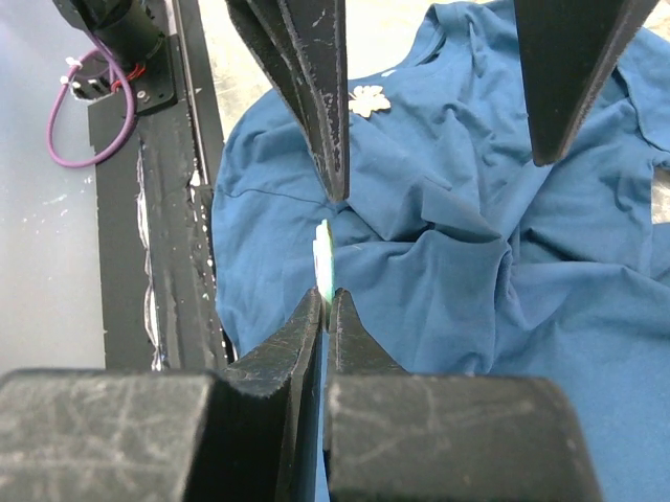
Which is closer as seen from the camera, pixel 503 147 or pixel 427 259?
pixel 427 259

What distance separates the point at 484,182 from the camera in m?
0.356

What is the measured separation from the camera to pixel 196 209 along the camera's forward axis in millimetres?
416

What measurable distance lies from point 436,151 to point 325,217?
117mm

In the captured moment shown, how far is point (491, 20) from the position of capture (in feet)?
1.288

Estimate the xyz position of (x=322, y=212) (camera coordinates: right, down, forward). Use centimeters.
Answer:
(-1.9, -3.3, 38.0)

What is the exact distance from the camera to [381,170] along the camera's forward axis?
338 mm

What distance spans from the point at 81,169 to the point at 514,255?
466 mm

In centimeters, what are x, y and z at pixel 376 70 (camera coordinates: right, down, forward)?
(3.5, -18.9, 43.5)

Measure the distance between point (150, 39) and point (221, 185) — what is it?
234 millimetres

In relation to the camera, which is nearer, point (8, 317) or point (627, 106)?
point (627, 106)

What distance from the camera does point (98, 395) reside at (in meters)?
0.033

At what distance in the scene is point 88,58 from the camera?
530mm

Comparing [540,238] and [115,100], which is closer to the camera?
[540,238]

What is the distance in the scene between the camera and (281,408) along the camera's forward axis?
0.046 m

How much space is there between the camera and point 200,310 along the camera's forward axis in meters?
0.374

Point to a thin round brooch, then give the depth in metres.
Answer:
(324,250), 0.141 metres
